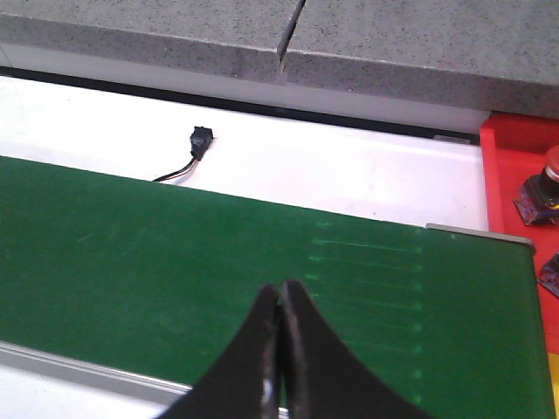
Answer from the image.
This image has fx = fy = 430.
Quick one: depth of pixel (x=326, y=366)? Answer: Somewhere near 74mm.
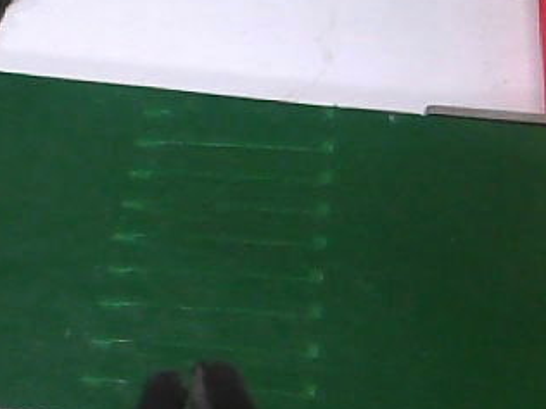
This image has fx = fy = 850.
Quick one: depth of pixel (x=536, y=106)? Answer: Somewhere near 450mm.
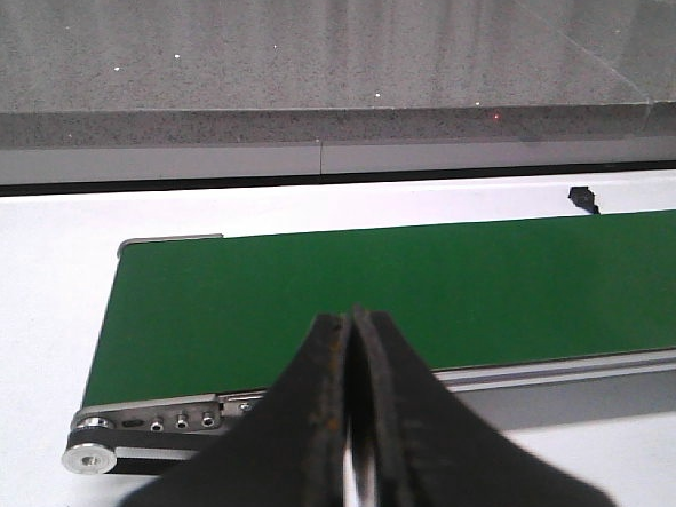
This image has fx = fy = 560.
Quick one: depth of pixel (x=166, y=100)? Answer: Somewhere near 583mm.
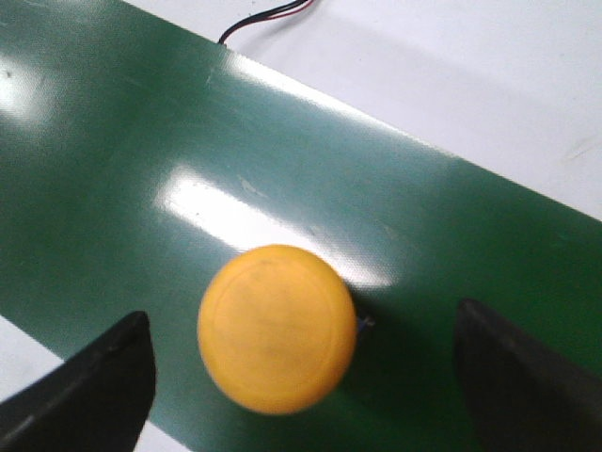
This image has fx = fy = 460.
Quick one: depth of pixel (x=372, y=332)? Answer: Somewhere near 176mm.
